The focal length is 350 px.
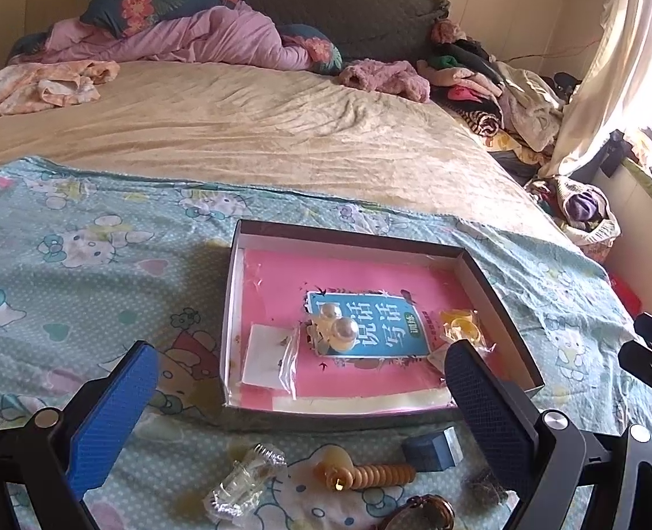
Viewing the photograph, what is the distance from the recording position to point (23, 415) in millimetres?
172

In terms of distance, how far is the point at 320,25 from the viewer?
162.4cm

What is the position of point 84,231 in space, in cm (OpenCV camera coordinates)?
(-27.6, -3.6, 33.7)

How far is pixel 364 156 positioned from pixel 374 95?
0.733 metres

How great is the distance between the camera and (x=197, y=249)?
36.7cm

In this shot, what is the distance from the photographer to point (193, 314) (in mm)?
306

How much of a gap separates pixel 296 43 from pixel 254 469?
1.558 metres

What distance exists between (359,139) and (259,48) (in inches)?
31.61

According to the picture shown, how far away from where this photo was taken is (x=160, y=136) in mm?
579

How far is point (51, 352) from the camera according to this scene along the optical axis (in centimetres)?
21.9

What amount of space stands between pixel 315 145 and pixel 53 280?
56.0 cm

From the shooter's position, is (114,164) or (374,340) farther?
(114,164)

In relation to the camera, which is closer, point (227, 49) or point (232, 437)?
point (232, 437)

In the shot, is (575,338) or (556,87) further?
(556,87)

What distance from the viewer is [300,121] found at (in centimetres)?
81.3

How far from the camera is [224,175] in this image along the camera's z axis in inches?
20.20

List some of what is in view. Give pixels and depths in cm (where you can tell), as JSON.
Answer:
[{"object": "beige blanket", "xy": [242, 129], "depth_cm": 68.7}, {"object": "small bag", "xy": [268, 359], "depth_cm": 27.8}, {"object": "shallow cardboard box", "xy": [233, 296]}, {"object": "small blue box", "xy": [432, 450], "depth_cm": 22.9}, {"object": "clear bag", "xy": [245, 479]}, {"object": "beaded clip", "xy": [366, 474], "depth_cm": 22.5}]

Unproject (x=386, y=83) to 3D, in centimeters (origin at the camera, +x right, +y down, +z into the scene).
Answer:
(28.0, -79.0, 139.8)
